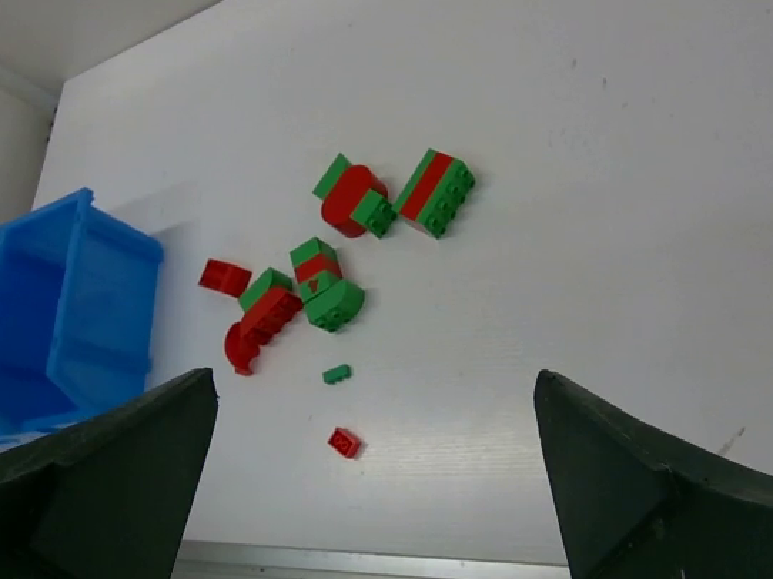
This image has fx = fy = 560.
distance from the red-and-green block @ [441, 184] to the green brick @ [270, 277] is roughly 18.4cm
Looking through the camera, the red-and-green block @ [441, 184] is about 46.9cm away.
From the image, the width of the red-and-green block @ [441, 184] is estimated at 4.9cm.
